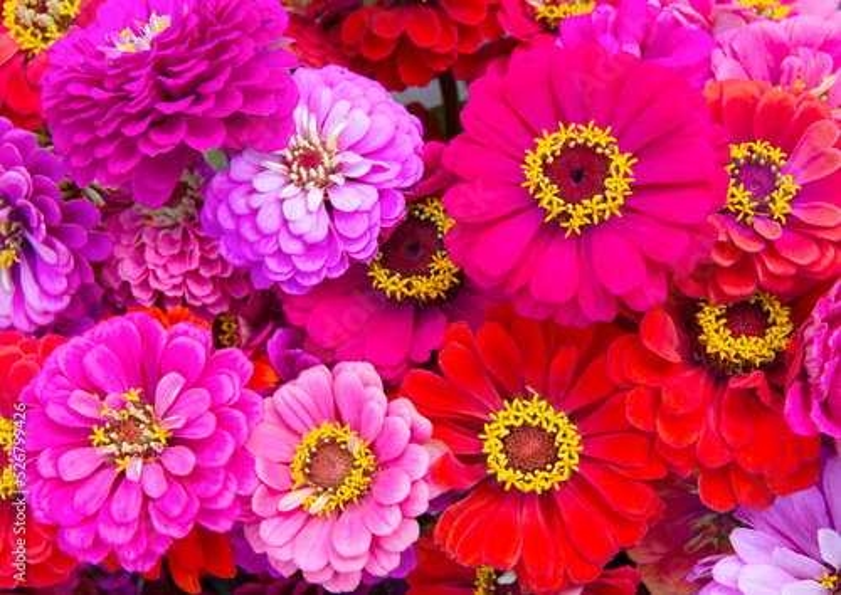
Report the depth value at the ring of yellow stamens at pixel (587, 205). Answer in m. Tell me briefly. Answer: Roughly 0.331 meters.
I'd like to know the distance between the ring of yellow stamens at pixel (587, 205) and the zinnia flower at pixel (582, 182). Answer in m. Tell me briefly. Answer: 0.008 meters or so.
What's the straight distance from the purple-pink flower at pixel (140, 437) over to the red zinnia at pixel (719, 397), in m? Tell me briefly. Answer: About 0.165 meters, straight-line.
